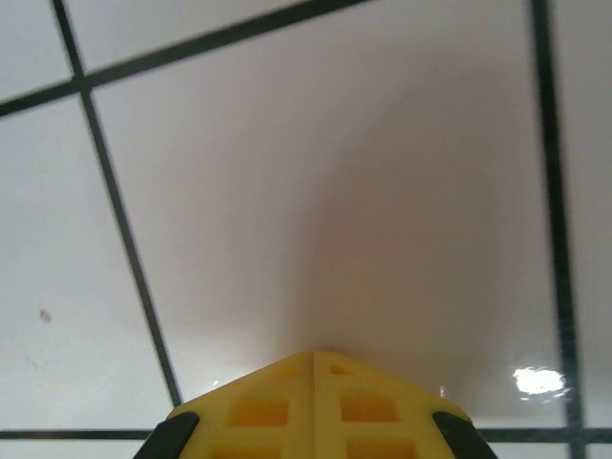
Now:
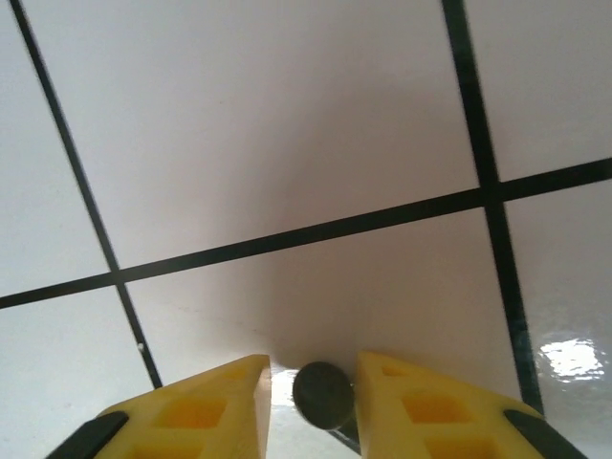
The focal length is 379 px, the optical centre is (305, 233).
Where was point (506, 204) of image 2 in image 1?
[588, 445]
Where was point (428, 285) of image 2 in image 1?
out of view
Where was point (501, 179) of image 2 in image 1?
[587, 424]
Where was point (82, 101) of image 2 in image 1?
[170, 279]
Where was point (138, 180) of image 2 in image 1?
[222, 357]
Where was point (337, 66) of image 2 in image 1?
[444, 305]
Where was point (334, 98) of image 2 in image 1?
[437, 330]
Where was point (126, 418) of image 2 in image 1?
on the gripper
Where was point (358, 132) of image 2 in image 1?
[455, 362]
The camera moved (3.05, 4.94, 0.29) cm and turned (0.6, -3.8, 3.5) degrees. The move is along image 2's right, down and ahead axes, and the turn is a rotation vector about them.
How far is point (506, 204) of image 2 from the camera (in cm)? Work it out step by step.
Same point in image 1: (588, 445)
Lens distortion: small
With the camera's turn undone = (588, 445) rotated by (-0.6, 3.8, -3.5) degrees = (645, 443)
Disparity in y = 443 - 204 = 239 px
Pixels from centre = 443 - 233 = 210 px
Depth = (focal length * move down - pixels from centre * move ahead) / disparity = (379 * 4.94 - 210 * 0.29) / 239 = (1872.26 - 60.9) / 239 = 1811.36 / 239 = 7.6 cm
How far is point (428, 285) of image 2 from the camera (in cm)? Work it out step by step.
Same point in image 1: out of view, so can't triangulate
Depth by eye: about 8.3 cm
